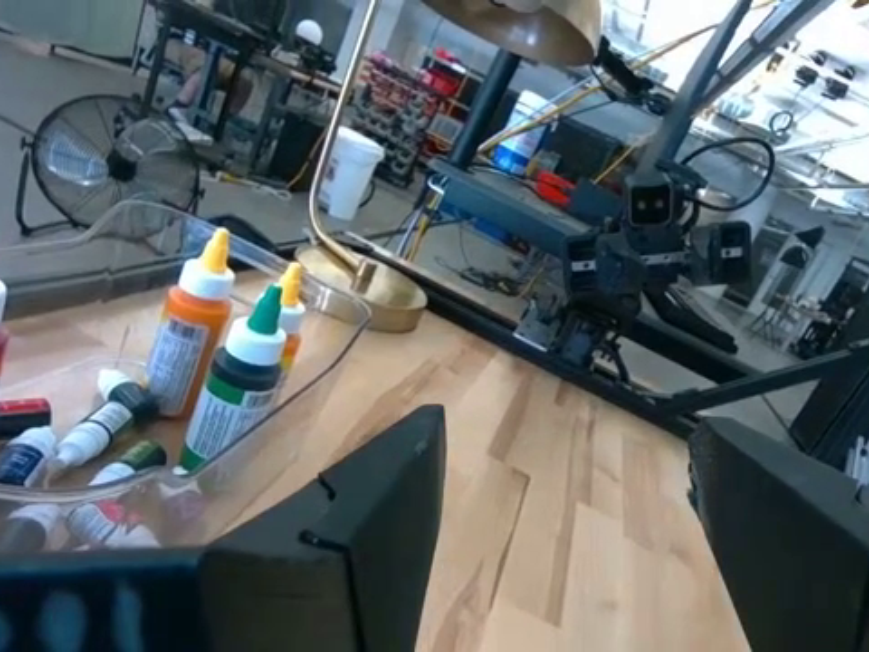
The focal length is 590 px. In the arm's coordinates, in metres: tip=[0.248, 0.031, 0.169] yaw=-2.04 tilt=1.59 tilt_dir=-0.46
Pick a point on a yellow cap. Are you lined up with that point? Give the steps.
Yellow cap: at (292, 301)
Where the gripper would land if lowered straight down: below the picture
Gap right in the picture ≈ -0.114 m
Gap up in the picture ≈ 0.232 m
Picture right, in the arm's axes = (cos(yaw), sin(yaw)) = (cos(-2.04), sin(-2.04)) = (-0.452, -0.892)
Picture up, in the arm's axes = (-sin(yaw), cos(yaw)) = (0.892, -0.452)
Move = gap right · picture right + gap up · picture up = -0.114 · (-0.452, -0.892) + 0.232 · (0.892, -0.452) = (0.258, -0.003) m
Target = tip + move = (0.248, 0.031) + (0.258, -0.003) = (0.506, 0.028) m
Distance to move = √(0.258² + (-0.003)²) = 0.258 m
Lined up (within 0.02 m)? 0.258 ≥ 0.02, so no
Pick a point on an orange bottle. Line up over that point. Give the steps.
Orange bottle: at (196, 310)
Where the gripper would land if lowered straight down: below the picture
Gap right in the picture ≈ -0.161 m
Gap up in the picture ≈ 0.225 m
Picture right, in the arm's axes = (cos(yaw), sin(yaw)) = (cos(-2.04), sin(-2.04)) = (-0.452, -0.892)
Picture up, in the arm's axes = (-sin(yaw), cos(yaw)) = (0.892, -0.452)
Move = gap right · picture right + gap up · picture up = -0.161 · (-0.452, -0.892) + 0.225 · (0.892, -0.452) = (0.273, 0.042) m
Target = tip + move = (0.248, 0.031) + (0.273, 0.042) = (0.521, 0.073) m
Distance to move = √(0.273² + 0.042²) = 0.276 m
Lined up to begin with (within 0.02 m)? 0.276 ≥ 0.02, so no
